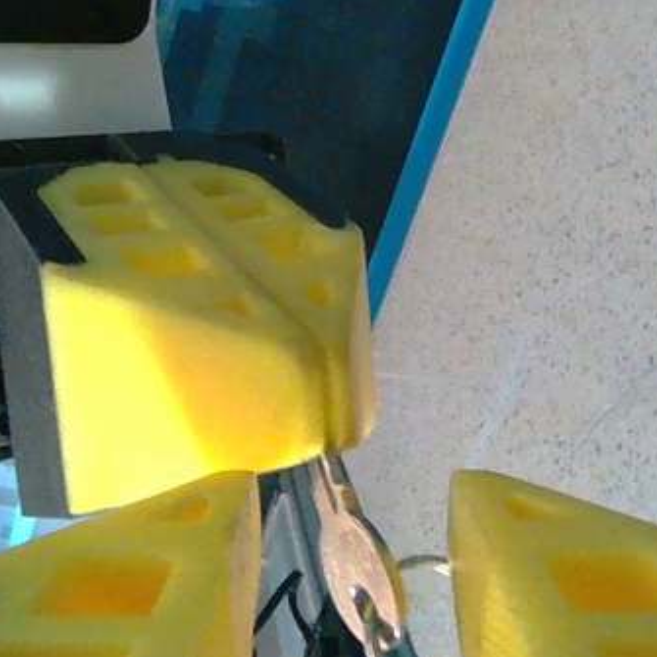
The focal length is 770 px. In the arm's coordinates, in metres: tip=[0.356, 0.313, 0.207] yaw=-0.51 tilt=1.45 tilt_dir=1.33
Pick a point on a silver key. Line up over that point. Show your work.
Silver key: at (361, 565)
Spot straight below the gripper: (353, 508)
Gap right in the image ≈ -0.003 m
Gap up in the image ≈ -0.005 m
Image right, in the arm's axes = (cos(yaw), sin(yaw)) = (cos(-0.51), sin(-0.51)) = (0.873, -0.488)
Image up, in the arm's axes = (-sin(yaw), cos(yaw)) = (0.488, 0.873)
Move = gap right × image right + gap up × image up = -0.003 × (0.873, -0.488) + (-0.005) × (0.488, 0.873) = (-0.005, -0.003) m
Target = tip + move = (0.356, 0.313) + (-0.005, -0.003) = (0.351, 0.310) m
Distance to move = √((-0.005)² + (-0.003)²) = 0.006 m
Lined up before the move (within 0.02 m)? 0.006 < 0.02, so yes
